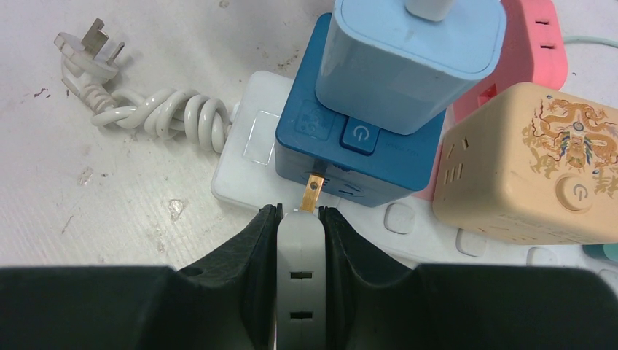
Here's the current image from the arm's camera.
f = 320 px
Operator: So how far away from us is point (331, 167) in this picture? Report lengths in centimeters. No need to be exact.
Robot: 12
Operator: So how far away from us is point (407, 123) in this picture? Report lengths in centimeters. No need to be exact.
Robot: 11
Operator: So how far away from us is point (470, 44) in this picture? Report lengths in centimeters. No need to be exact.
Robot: 8
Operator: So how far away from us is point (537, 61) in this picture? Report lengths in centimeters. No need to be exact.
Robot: 14
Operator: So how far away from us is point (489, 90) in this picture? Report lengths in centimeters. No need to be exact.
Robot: 17
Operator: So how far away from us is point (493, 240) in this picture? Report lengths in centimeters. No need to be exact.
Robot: 17
